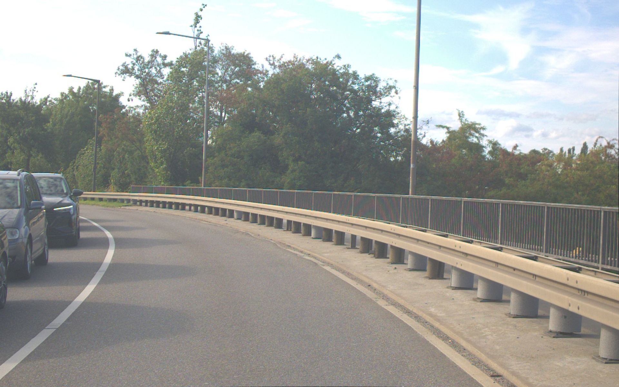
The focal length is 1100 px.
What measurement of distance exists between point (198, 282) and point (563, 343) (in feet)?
23.9

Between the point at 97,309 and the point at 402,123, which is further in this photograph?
the point at 402,123

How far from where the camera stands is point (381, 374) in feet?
28.1

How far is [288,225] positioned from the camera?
1204 inches

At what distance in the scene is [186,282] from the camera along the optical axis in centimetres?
1562

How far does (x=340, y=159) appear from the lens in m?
57.0

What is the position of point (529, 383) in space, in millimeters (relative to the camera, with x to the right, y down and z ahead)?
(1601, 1384, 7953)

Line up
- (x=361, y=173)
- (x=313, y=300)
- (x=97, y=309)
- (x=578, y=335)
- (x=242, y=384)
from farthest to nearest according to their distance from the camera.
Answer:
1. (x=361, y=173)
2. (x=313, y=300)
3. (x=97, y=309)
4. (x=578, y=335)
5. (x=242, y=384)

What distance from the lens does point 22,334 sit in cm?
1069

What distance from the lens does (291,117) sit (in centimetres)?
5664

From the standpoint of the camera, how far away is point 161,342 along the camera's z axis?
10.1 meters

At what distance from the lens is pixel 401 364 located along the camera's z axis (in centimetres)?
894

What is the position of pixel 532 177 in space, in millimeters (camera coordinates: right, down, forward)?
(13151, -714, 64624)

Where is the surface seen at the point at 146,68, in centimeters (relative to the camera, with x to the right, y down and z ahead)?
(-978, -728, 6711)

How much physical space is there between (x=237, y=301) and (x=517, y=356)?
5083 millimetres

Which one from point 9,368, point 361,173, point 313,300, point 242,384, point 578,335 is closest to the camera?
point 242,384

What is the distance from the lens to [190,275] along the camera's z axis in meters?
16.8

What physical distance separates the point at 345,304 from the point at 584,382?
215 inches

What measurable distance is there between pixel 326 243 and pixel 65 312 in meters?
11.4

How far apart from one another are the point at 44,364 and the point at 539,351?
4.05 metres

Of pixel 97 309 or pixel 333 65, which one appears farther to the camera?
pixel 333 65

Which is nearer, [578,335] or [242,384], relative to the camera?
[242,384]

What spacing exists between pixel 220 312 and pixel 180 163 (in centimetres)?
5247
